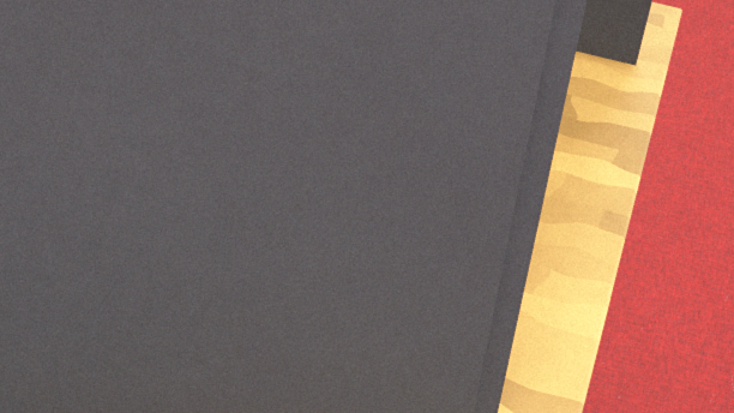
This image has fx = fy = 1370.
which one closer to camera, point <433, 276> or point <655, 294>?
point <433, 276>
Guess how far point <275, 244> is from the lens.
about 60.9 cm
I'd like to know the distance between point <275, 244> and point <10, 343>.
about 12.9 cm
